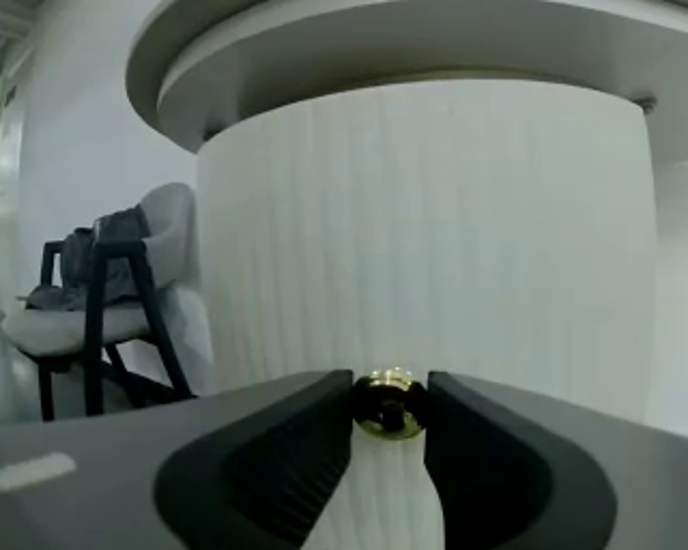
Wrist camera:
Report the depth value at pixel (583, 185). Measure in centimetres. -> Around 10.4 centimetres.
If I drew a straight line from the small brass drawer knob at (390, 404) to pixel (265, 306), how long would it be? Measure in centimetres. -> Around 6.9 centimetres.
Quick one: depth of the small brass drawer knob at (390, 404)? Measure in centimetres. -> Around 10.8 centimetres.
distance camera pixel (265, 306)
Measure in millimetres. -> Around 145 millimetres.
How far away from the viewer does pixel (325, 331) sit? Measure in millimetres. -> Around 134 millimetres.
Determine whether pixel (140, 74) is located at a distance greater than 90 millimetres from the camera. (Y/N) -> Y.
